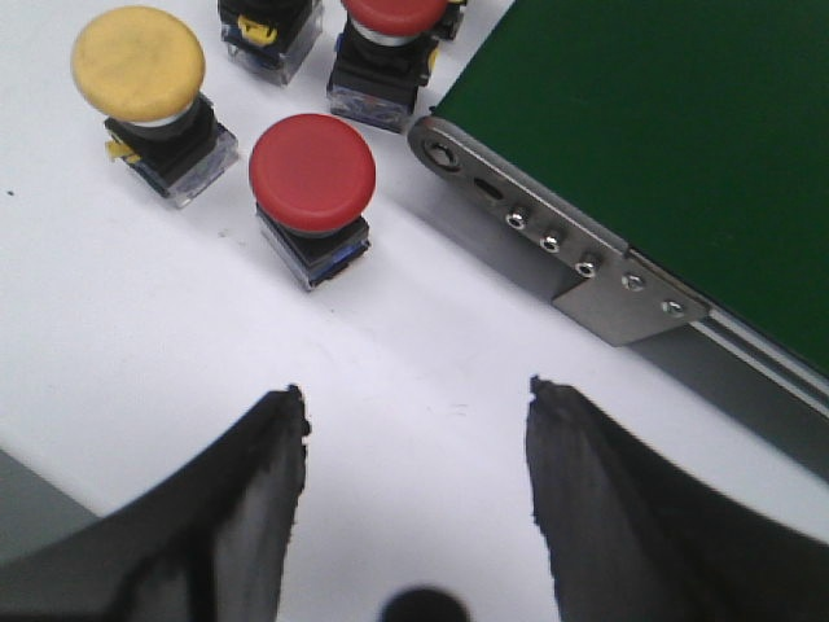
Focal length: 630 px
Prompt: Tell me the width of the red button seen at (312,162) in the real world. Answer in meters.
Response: 0.04 m

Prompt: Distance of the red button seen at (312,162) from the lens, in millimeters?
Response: 194 mm

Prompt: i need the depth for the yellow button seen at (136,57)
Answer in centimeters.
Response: 19 cm

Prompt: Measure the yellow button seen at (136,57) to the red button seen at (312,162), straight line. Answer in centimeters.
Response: 6 cm

